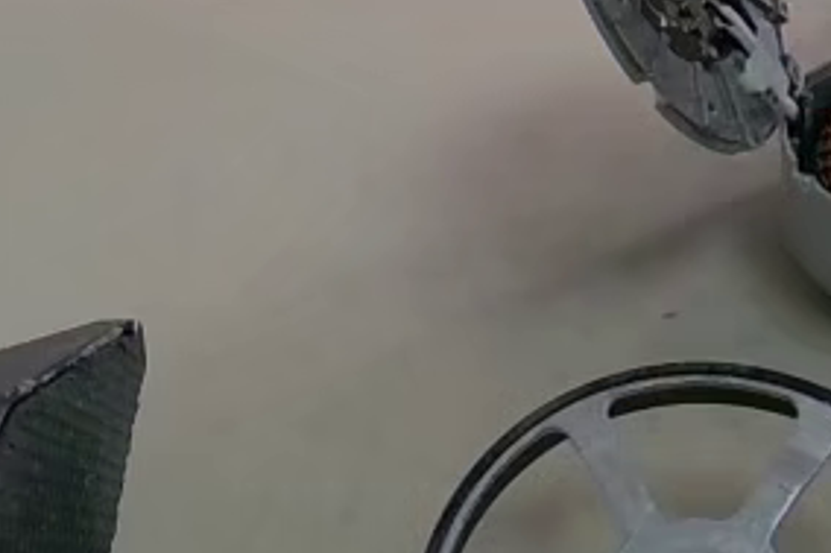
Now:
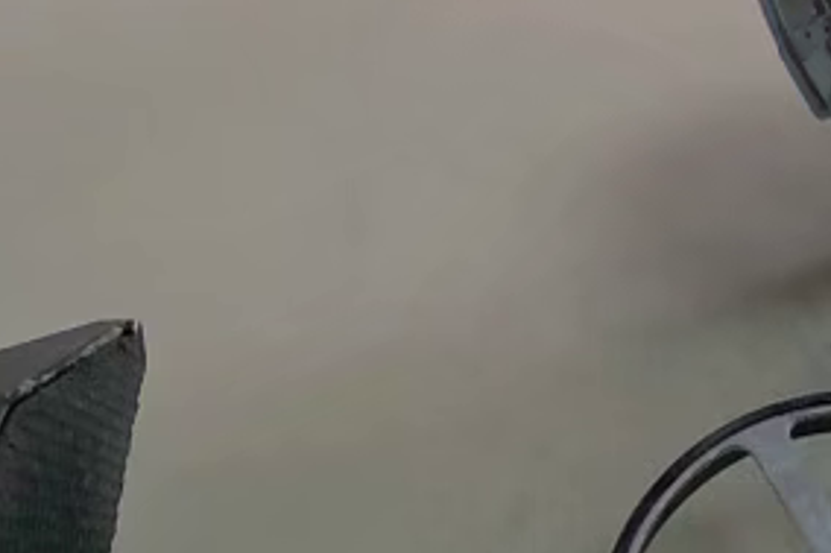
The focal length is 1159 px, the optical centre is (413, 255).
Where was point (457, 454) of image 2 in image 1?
[281, 450]
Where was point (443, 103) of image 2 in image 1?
[280, 84]
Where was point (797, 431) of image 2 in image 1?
[615, 409]
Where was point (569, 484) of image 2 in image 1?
[394, 475]
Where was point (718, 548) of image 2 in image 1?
[543, 534]
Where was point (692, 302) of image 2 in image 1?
[524, 279]
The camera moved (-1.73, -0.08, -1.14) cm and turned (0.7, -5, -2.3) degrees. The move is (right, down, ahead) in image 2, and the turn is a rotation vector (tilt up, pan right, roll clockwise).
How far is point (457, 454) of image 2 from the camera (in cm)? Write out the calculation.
Match in image 1: (281, 450)
Lens distortion: small
Corrected for the turn = (281, 450) rotated by (-0.7, 5, 2.3) degrees = (375, 460)
Disparity in x = 375 − 457 = -82 px
Pixels from centre = 375 − 413 = -38 px
Depth = (focal length × move right − pixels from centre × move ahead) ÷ disparity = (1159 × (-1.73) − (-38) × (-1.14)) ÷ (-82) = (-2005.07 − 43.32) ÷ (-82) = -2048.39 ÷ (-82) = 25.0 cm
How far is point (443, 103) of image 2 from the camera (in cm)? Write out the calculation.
Match in image 1: (280, 84)
Lens distortion: small
Corrected for the turn = (280, 84) rotated by (-0.7, 5, 2.3) degrees = (388, 96)
Disparity in x = 388 − 443 = -55 px
Pixels from centre = 388 − 413 = -25 px
Depth = (focal length × move right − pixels from centre × move ahead) ÷ disparity = (1159 × (-1.73) − (-25) × (-1.14)) ÷ (-55) = (-2005.07 − 28.5) ÷ (-55) = -2033.57 ÷ (-55) = 37.0 cm
